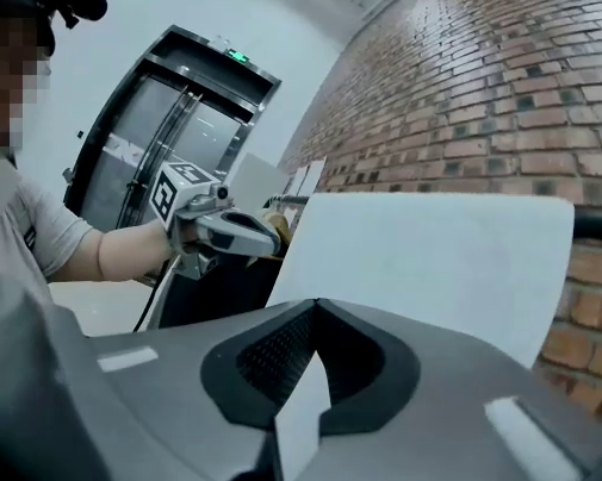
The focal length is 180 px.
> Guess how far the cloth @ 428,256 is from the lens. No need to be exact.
15 cm
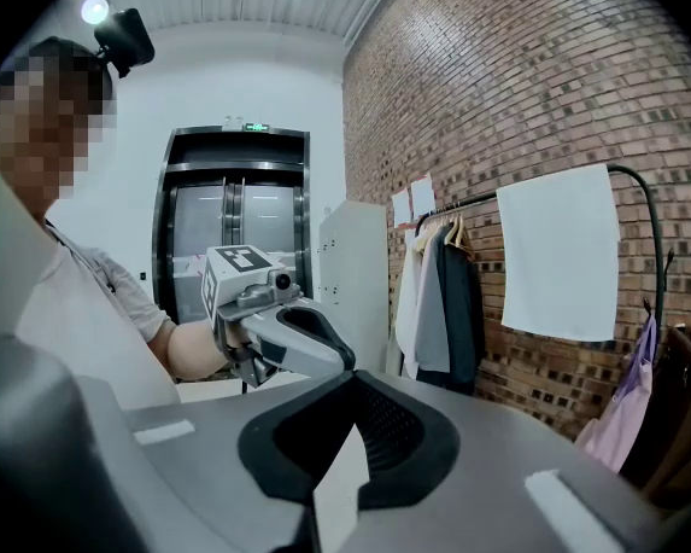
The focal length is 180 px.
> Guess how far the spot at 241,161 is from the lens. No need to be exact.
204 cm
